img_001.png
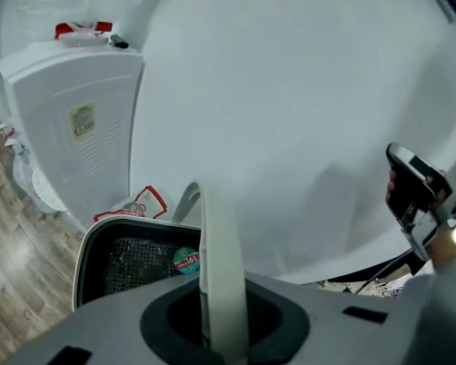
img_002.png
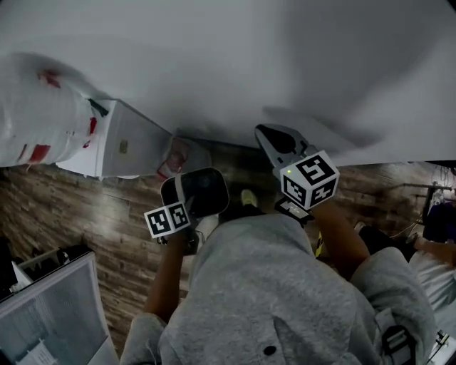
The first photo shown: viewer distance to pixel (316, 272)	58 cm
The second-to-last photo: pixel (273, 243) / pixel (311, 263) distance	27 cm
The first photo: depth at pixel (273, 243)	53 cm
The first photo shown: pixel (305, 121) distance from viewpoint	27 cm
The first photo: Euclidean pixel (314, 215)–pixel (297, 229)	9 cm
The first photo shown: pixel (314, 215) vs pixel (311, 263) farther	Pixel (311, 263)
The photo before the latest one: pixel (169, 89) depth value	30 cm
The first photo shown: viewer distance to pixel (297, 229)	46 cm
